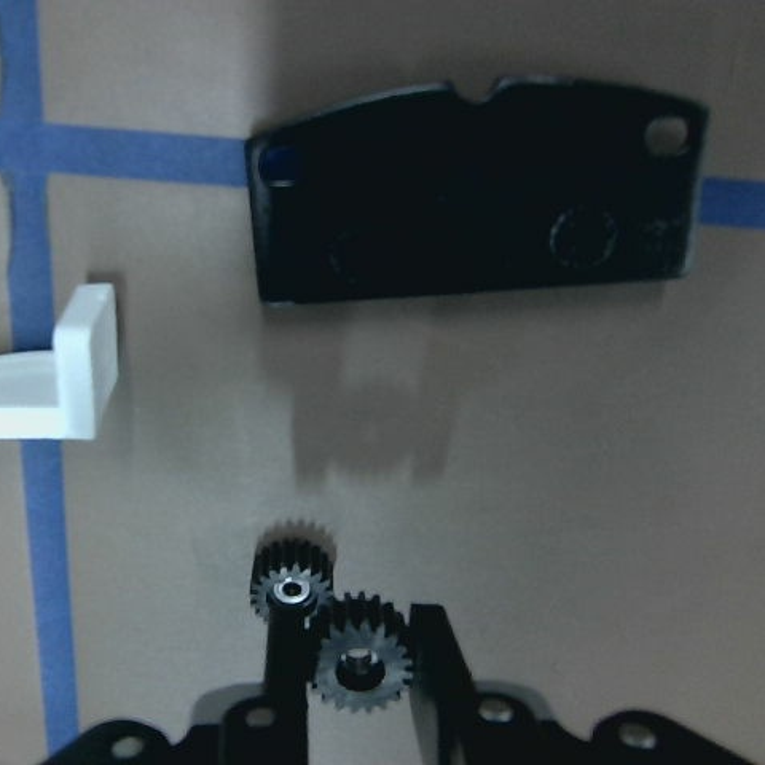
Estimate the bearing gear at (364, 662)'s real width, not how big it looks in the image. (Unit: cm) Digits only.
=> 1.7
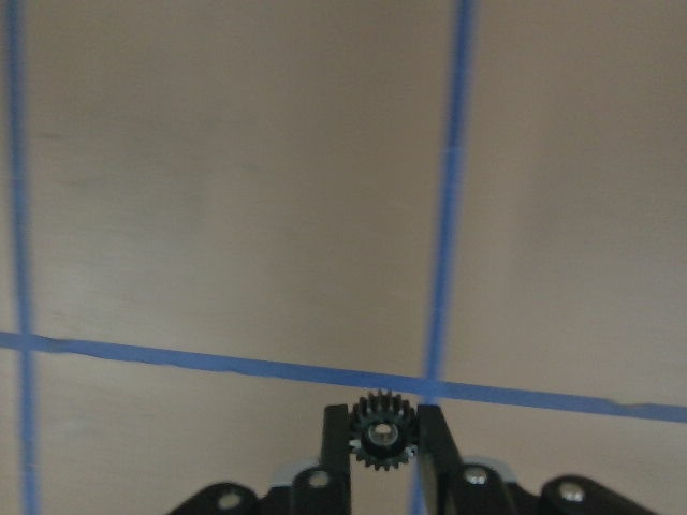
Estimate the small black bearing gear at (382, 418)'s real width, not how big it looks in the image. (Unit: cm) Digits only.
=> 1.8
